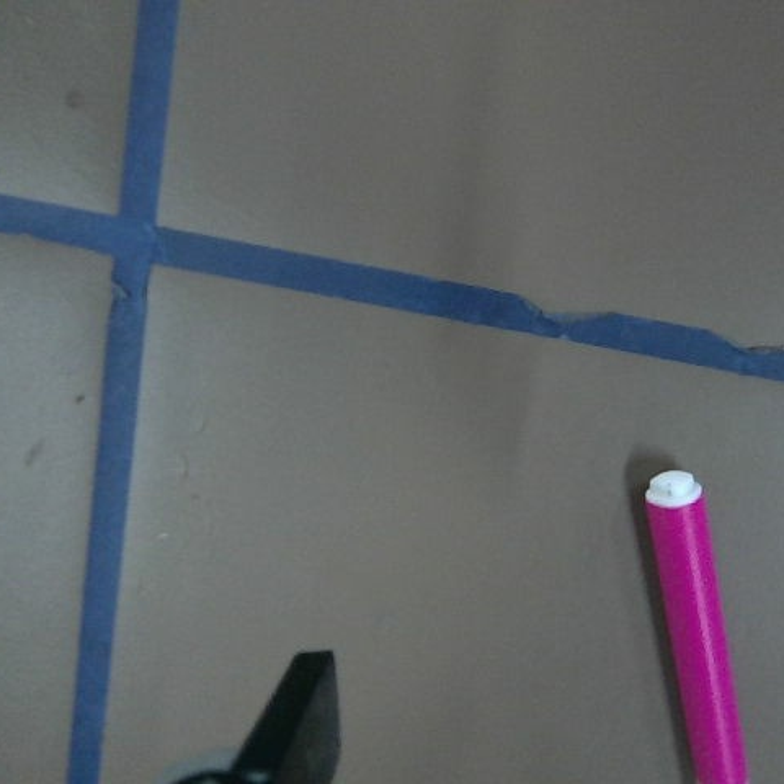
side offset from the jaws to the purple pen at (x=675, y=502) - right: 33 mm
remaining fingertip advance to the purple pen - 44 mm
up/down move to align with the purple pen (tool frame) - up: 24 mm
